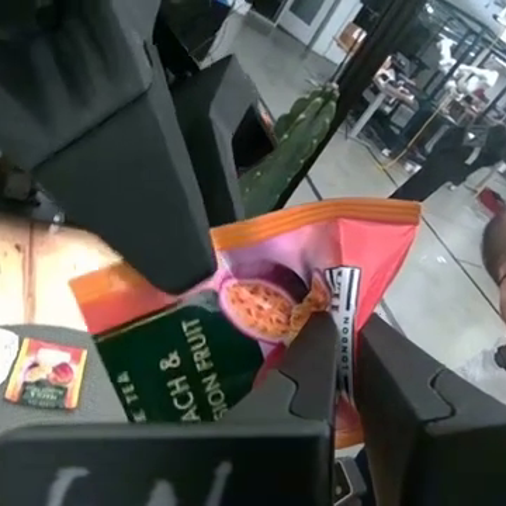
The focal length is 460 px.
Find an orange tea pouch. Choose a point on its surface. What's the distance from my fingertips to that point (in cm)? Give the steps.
Where the fingertips would meet: pixel (346, 336), depth ~ 11.0 cm
Orange tea pouch: pixel (193, 345), depth ~ 9.9 cm
Ahead = object depth - fingertip depth = 9.9 - 11.0 = -1.1 cm
Right of the fingertips ~ -3.4 cm
Down from the fingertips ~ 0.0 cm
Straight-line distance = sqrt(ahead**2 + right**2 + down**2) = sqrt((-1.1)**2 + (-3.4)**2 + 0.0**2) = 3.6 cm
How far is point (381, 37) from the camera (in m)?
0.635
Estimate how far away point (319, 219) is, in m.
0.100
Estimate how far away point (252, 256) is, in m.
0.101
